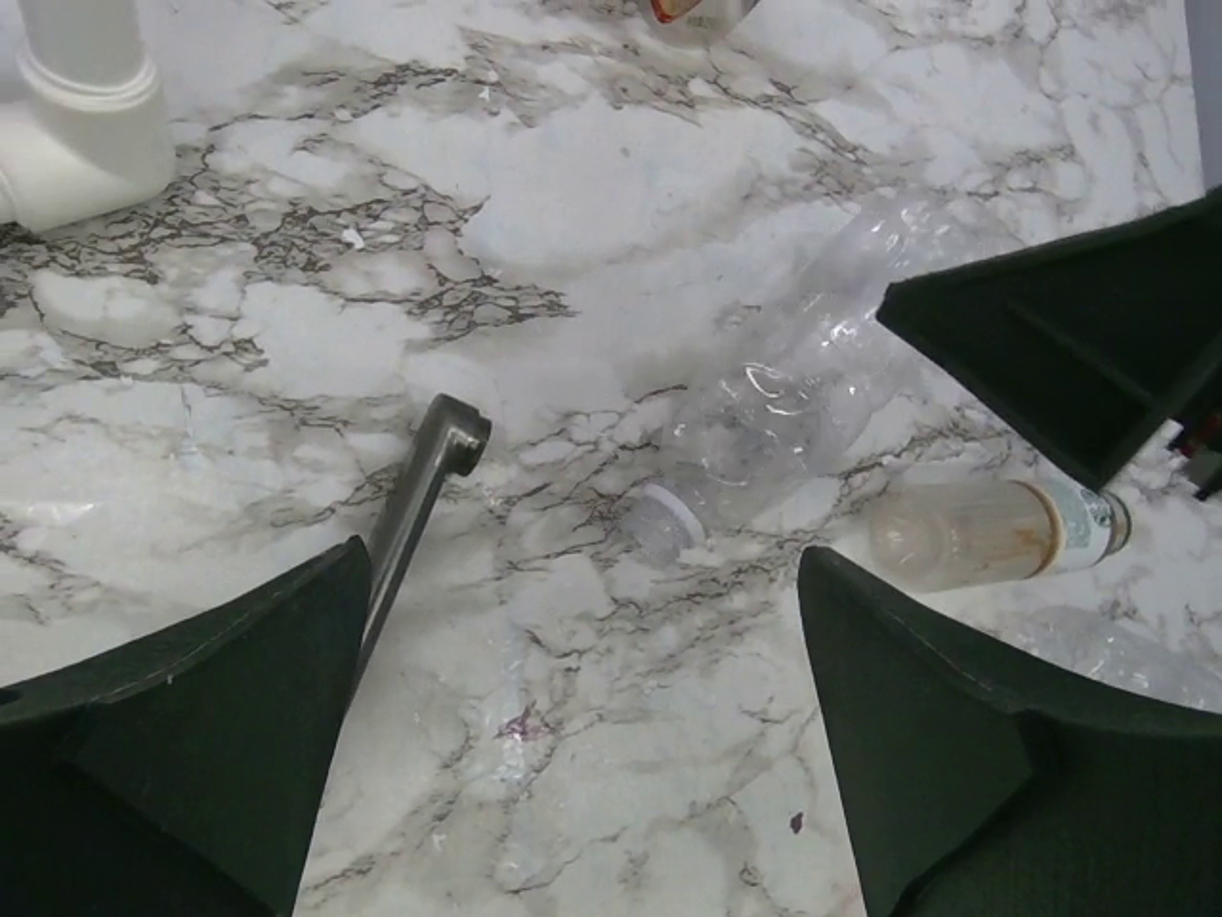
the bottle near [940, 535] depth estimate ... 354 mm
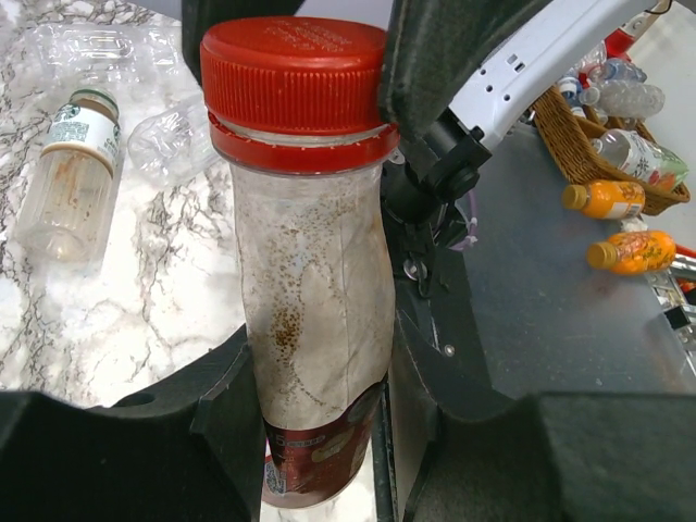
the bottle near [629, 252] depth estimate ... 625 mm
